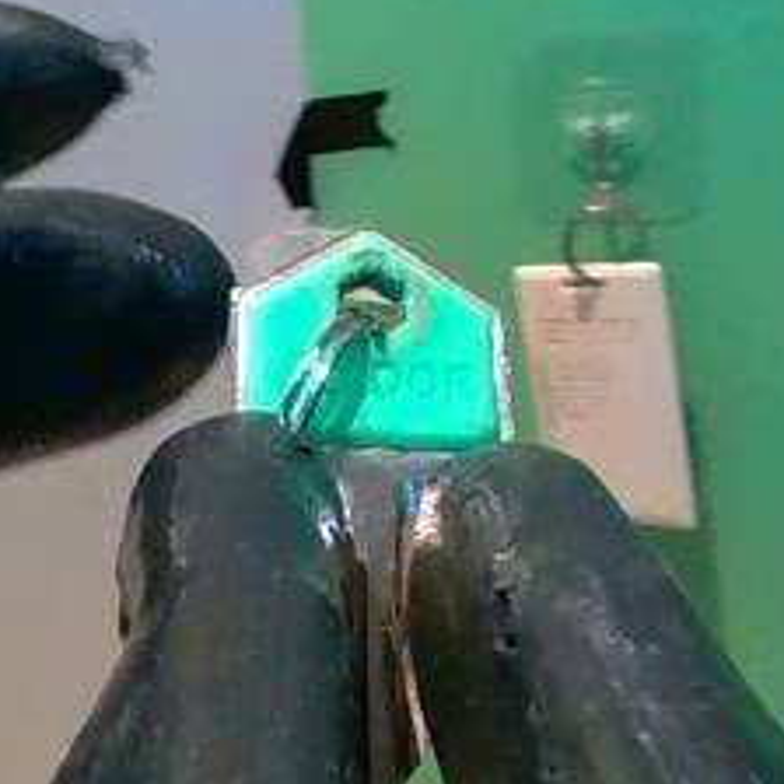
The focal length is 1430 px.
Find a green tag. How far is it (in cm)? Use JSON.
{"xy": [358, 334], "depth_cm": 11.4}
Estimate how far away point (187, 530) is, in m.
0.087
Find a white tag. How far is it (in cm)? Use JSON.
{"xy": [600, 341], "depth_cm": 37.0}
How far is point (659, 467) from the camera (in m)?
0.371
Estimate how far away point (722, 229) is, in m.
0.351
